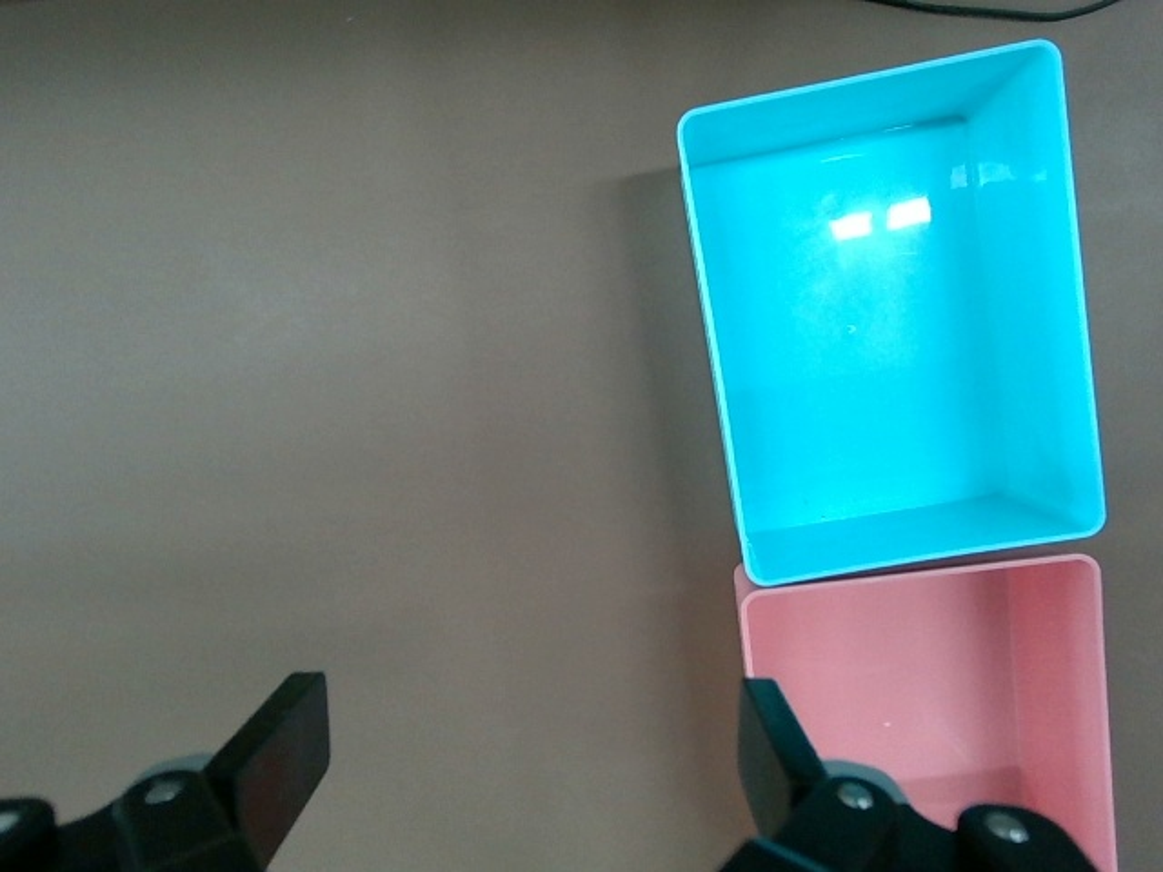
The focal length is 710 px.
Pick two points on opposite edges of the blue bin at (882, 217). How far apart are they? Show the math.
Actual size ≈ 32.1 cm
Edges: (864, 74), (938, 555)
Size in the image = √((938 − 864)² + (555 − 74)²) = 487 px
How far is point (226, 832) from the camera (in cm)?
9.9
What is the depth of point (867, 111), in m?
0.498
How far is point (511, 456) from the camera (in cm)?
58.7
